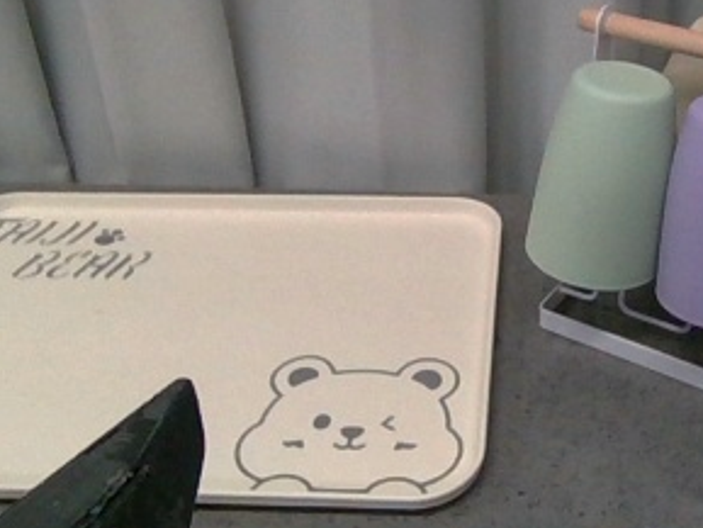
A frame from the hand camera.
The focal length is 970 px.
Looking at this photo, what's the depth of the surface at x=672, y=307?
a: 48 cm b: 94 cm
a
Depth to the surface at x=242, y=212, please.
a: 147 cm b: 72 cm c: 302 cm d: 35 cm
b
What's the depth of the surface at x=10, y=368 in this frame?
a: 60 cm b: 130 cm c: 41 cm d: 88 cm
a
